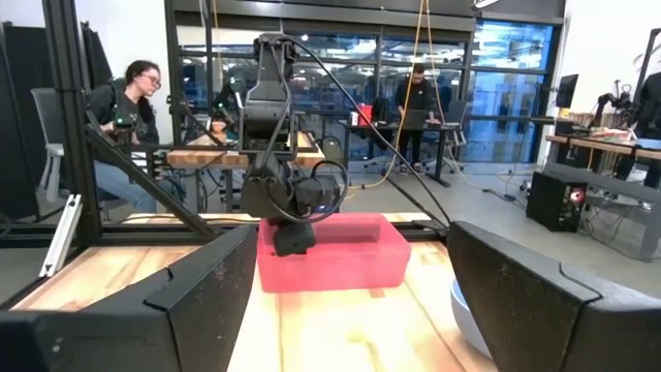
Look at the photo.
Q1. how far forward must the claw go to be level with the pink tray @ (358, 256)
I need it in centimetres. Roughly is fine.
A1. 36 centimetres.

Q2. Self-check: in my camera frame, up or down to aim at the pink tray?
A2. Down.

